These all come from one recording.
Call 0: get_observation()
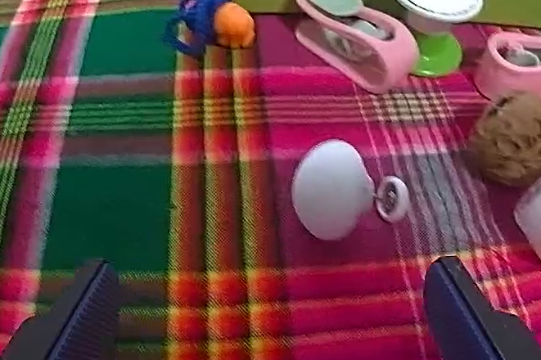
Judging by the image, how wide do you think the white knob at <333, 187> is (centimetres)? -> 2.3 cm
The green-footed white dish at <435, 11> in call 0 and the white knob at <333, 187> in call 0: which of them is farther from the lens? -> The green-footed white dish
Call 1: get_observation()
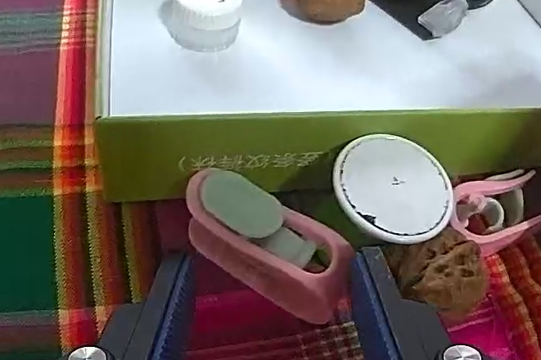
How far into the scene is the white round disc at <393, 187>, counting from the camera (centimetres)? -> 12.9 cm
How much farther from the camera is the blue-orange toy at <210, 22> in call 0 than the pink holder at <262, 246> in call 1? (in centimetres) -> 5.1 cm
